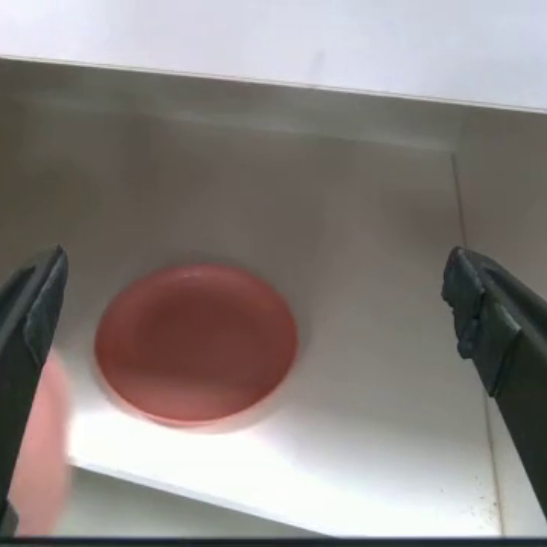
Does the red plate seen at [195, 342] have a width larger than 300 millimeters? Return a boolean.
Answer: false
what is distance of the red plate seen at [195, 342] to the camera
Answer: 0.399 meters
